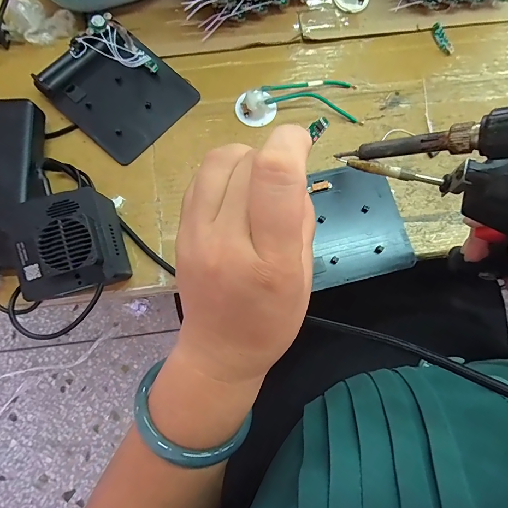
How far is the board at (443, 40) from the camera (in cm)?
36.8
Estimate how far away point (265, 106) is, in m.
0.327
